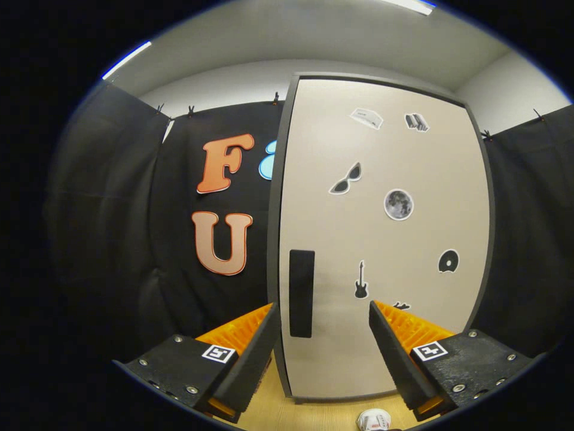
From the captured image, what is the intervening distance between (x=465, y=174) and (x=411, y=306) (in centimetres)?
26.6

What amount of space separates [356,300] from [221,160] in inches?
36.03

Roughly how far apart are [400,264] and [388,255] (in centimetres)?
2.5

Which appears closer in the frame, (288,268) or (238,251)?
(288,268)

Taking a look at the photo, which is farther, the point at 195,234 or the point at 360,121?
the point at 195,234

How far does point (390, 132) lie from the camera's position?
249 mm

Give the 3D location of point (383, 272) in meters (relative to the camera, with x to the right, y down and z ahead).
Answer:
(0.130, 0.090, 0.234)

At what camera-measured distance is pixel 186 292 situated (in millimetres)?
841

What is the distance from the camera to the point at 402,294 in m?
0.224

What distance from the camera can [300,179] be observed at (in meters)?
0.268

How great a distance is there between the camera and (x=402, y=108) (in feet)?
0.813

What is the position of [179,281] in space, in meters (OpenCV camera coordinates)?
(-0.569, 0.366, 0.846)

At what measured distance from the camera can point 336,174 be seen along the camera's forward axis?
0.259 metres

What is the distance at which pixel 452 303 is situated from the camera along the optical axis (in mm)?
201

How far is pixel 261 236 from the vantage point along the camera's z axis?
0.807 m

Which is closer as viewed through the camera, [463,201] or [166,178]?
[463,201]

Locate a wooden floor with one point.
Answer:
(316, 412)

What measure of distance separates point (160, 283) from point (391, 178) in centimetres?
108.5
